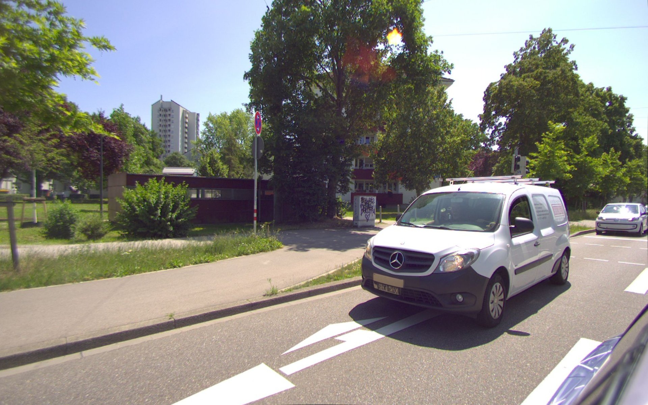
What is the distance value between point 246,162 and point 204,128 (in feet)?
177

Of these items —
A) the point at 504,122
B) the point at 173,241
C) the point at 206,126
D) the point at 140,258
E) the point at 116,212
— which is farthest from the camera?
the point at 206,126

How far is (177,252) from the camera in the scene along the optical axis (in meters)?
7.20

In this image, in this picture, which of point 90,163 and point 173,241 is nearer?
point 173,241

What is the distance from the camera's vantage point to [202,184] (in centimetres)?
1596

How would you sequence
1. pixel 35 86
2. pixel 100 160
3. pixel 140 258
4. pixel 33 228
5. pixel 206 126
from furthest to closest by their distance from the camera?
pixel 206 126 > pixel 100 160 > pixel 33 228 > pixel 140 258 > pixel 35 86

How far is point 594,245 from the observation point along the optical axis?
11.0 meters

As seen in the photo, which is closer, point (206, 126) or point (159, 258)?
point (159, 258)

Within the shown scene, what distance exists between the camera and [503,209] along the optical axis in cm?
451

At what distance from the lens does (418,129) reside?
25.2 m

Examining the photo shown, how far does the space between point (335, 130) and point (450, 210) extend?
1004cm

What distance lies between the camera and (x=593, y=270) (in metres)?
7.14

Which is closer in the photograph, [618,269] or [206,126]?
[618,269]

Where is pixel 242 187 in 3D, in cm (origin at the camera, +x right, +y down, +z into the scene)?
(-397, -55, 1734)

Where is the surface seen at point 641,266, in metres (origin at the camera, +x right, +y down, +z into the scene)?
(7.25, 1.47, 7.55)

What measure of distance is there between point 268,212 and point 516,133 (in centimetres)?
2422

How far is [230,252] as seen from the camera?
770cm

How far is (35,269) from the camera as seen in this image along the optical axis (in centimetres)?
525

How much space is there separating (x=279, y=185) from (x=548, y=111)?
1047 inches

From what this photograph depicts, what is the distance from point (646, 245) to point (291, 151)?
13605mm

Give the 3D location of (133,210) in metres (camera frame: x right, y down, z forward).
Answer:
(-5.84, 0.34, 10.51)

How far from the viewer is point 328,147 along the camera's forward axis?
48.8 ft

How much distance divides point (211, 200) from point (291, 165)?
443 cm
